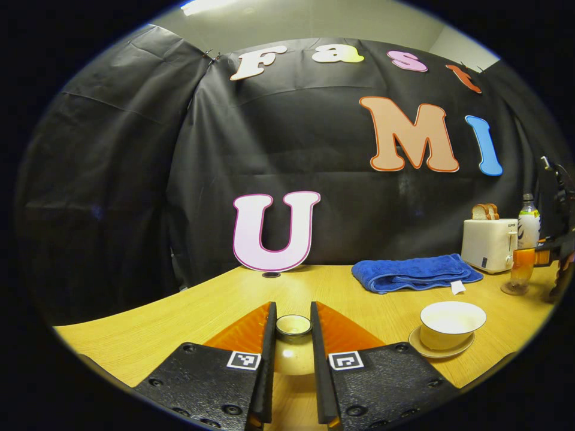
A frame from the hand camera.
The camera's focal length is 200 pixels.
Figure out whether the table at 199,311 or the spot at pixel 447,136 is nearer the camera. the table at 199,311
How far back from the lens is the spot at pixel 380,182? ~564 mm
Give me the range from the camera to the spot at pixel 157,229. ~584 mm
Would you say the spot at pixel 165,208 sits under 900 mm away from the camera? yes
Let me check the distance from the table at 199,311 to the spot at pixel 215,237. ~409 mm
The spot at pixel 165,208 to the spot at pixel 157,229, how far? ~99 mm
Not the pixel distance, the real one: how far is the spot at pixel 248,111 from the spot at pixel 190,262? ~719 mm
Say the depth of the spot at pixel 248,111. ~675 mm
